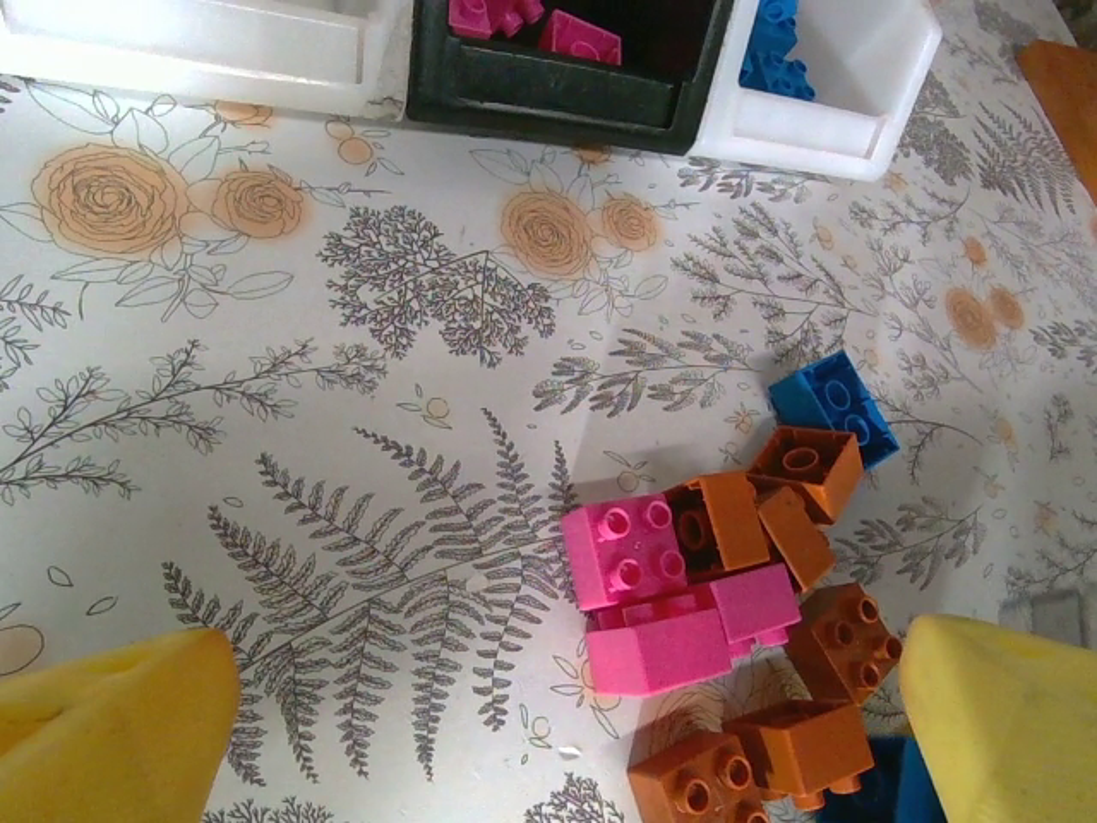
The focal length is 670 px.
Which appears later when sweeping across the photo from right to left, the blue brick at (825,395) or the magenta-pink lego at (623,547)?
The magenta-pink lego
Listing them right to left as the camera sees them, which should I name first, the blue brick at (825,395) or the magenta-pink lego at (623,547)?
The blue brick
